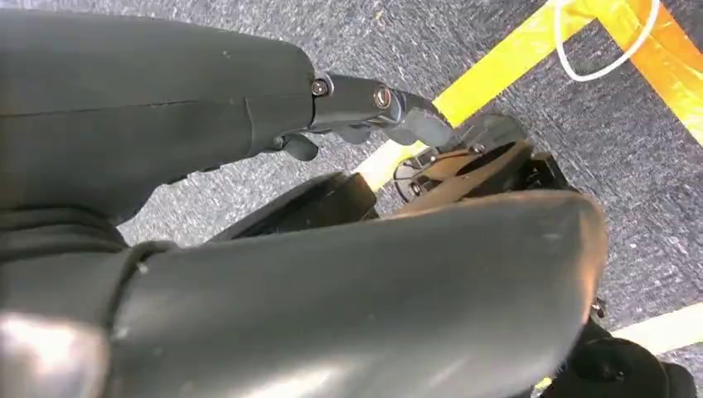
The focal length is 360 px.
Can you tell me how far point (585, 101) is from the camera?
0.212 m

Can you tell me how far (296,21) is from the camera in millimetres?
276

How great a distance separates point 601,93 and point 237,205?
0.997 feet

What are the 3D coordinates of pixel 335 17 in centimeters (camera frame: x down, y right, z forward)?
(-13.4, -1.1, 26.2)

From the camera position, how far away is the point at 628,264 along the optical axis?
22.6cm

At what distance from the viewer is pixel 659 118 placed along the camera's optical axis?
0.199 metres

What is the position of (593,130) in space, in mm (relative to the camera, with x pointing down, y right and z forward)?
(-43, 146, 214)

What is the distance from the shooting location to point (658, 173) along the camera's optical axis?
20.6cm

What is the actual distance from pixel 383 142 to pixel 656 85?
164 millimetres

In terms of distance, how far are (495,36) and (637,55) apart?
0.249ft

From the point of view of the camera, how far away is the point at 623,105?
0.205 metres

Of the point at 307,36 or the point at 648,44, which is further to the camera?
the point at 307,36

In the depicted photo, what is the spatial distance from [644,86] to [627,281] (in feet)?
0.394

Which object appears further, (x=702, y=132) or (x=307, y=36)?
(x=307, y=36)

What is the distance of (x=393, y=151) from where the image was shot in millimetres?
271

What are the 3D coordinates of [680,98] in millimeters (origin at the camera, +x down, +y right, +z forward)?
(-56, 179, 193)

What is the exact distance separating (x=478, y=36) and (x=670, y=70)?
0.103 m

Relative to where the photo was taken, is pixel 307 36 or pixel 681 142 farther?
pixel 307 36

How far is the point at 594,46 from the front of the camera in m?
0.203

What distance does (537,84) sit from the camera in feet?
0.722
